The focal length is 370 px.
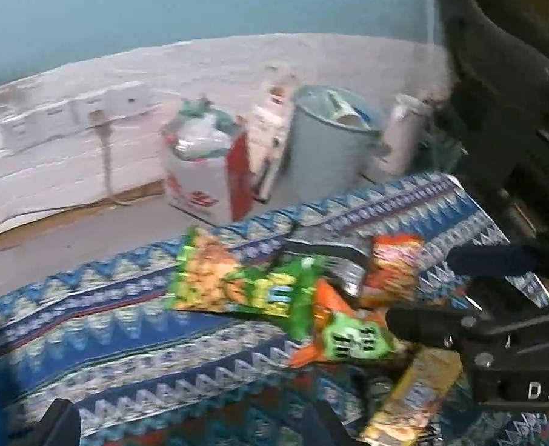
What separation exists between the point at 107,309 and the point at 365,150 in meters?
0.798

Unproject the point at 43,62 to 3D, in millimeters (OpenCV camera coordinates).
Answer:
(-434, -359, 605)

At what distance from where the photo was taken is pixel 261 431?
0.267 metres

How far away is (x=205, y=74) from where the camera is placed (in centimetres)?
84.1

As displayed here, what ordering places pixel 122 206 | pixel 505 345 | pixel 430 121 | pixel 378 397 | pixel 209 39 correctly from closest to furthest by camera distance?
pixel 505 345
pixel 378 397
pixel 209 39
pixel 122 206
pixel 430 121

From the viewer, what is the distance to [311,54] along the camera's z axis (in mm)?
959

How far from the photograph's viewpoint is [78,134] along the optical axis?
755mm

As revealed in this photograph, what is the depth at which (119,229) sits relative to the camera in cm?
87.8

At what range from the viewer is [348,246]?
1.158 ft

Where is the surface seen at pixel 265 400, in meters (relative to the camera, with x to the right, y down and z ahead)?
(-0.004, 0.148, 0.289)

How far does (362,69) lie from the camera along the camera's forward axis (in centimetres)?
108.9

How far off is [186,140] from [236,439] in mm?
631

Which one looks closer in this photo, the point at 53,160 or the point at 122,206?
the point at 53,160

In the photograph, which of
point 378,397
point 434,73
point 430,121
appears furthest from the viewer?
point 434,73

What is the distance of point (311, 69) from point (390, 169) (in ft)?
1.466

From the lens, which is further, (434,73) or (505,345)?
(434,73)

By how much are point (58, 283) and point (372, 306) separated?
12.17 inches

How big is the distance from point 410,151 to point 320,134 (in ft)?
1.583

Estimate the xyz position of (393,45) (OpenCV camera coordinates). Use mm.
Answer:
(414, -591, 1087)

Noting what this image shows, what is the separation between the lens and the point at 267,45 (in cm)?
87.5

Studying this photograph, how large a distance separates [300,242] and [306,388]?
0.475ft

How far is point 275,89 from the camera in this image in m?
0.915

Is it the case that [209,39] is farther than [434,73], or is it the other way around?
[434,73]
